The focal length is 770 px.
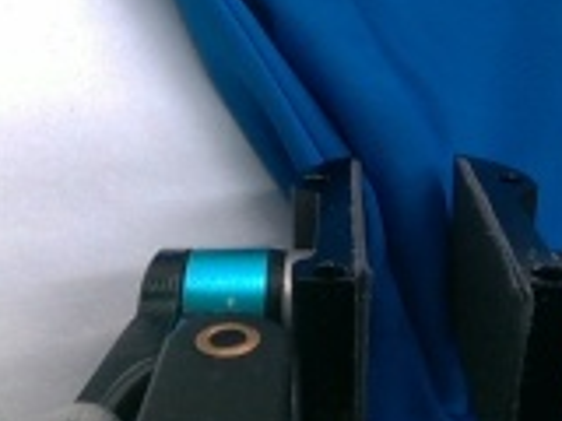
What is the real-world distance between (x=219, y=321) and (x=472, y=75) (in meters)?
0.083

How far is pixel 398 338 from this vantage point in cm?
10.1

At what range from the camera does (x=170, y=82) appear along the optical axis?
0.387 feet

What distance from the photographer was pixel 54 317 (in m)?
0.097

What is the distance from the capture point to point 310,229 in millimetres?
90

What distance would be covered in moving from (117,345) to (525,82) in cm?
10.0

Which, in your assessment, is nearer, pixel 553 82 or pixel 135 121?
pixel 135 121

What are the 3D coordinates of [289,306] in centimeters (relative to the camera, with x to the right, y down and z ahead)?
(0.1, 1.0, 8.0)

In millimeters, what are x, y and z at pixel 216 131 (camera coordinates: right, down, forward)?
(-9, -11, 110)

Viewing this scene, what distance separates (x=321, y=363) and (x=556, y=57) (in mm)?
104

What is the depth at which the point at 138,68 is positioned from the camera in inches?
4.61

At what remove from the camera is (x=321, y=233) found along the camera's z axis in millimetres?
85

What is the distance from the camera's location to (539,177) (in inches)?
5.33

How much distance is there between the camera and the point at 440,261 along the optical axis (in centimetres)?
10.7

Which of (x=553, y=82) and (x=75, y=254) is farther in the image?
(x=553, y=82)

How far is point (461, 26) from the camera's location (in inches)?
5.63

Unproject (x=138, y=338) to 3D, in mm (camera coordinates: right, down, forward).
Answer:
(-14, 13, 78)

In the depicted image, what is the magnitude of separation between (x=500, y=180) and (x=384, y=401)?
0.033m
